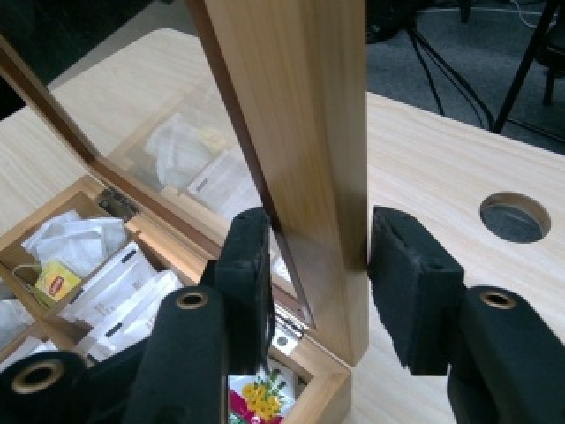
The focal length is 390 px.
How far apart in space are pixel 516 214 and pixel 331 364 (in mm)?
224

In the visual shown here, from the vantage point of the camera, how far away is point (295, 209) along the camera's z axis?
8.6 cm

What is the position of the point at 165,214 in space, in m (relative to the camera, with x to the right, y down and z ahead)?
(-0.070, 0.002, 0.229)

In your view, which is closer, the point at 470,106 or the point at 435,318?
the point at 435,318

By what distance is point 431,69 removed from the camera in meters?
1.454

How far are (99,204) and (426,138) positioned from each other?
0.937 ft

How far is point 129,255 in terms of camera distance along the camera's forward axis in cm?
23.1

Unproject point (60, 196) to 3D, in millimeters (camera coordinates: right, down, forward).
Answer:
(-154, -10, 268)

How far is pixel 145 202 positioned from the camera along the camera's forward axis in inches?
9.33

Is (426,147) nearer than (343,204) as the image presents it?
No

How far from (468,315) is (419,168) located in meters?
0.291

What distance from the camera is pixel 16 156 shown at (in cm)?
43.2

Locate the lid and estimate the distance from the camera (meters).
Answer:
[302, 106], 0.061 meters

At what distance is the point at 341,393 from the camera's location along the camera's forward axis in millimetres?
176

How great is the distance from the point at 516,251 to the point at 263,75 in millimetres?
279

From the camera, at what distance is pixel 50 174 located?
1.326 feet

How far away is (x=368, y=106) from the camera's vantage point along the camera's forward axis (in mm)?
400

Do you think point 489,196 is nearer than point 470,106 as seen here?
Yes
